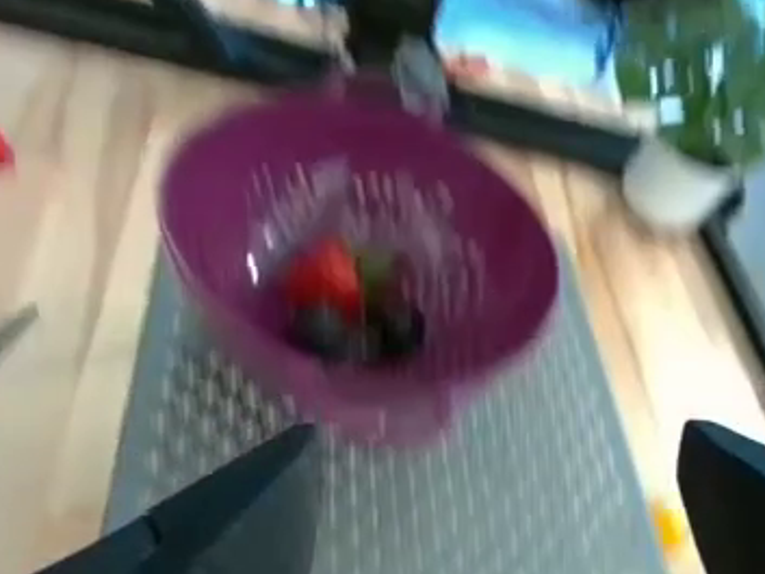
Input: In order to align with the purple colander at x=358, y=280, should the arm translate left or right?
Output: Left for the purple colander at x=358, y=280.
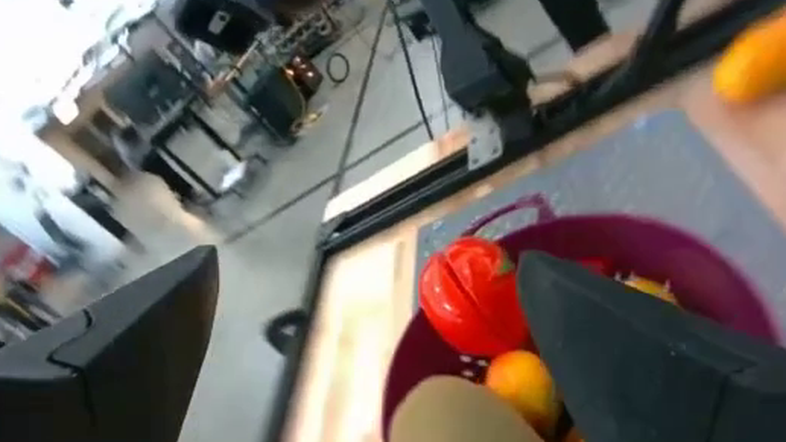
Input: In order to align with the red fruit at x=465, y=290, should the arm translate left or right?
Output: Right for the red fruit at x=465, y=290.
